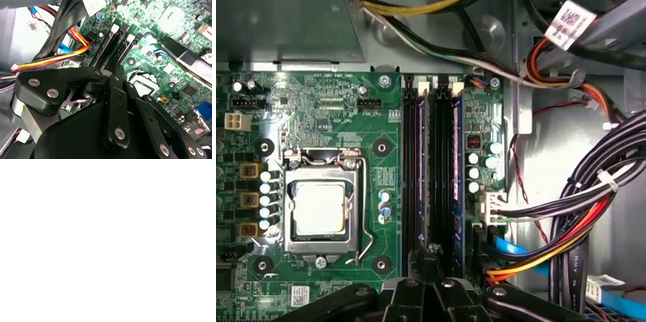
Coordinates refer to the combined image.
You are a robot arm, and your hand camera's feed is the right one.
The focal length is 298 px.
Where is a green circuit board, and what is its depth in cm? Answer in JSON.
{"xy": [327, 119], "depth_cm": 19.3}
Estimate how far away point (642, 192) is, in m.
0.219
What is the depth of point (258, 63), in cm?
20.0
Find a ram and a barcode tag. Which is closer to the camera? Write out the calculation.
Ram: at (420, 165), depth ~ 18.9 cm
Barcode tag: at (569, 22), depth ~ 12.4 cm
Depths: 12.4 < 18.9
Closer: barcode tag
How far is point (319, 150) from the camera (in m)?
0.190
